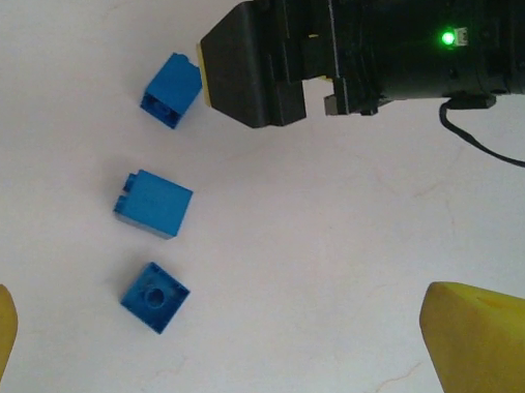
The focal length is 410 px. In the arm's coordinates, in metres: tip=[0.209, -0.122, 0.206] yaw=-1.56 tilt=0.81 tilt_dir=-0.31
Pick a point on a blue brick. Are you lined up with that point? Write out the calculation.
Blue brick: pixel (174, 87)
Spot straight below the gripper: (130, 293)
Gap right in the image: about 0.022 m
Gap up in the image: about 0.136 m
Image right, in the arm's axes = (cos(yaw), sin(yaw)) = (cos(-1.56), sin(-1.56)) = (0.011, -1.000)
Image up, in the arm's axes = (-sin(yaw), cos(yaw)) = (1.000, 0.011)
Move = gap right * image right + gap up * image up = 0.022 * (0.011, -1.000) + 0.136 * (1.000, 0.011) = (0.136, -0.021) m
Goal = tip + move = (0.209, -0.122) + (0.136, -0.021) = (0.345, -0.143) m
Length of the move = sqrt(0.136^2 + (-0.021)^2) = 0.138 m
Lined up (within 0.02 m)? 0.138 >= 0.02, so no
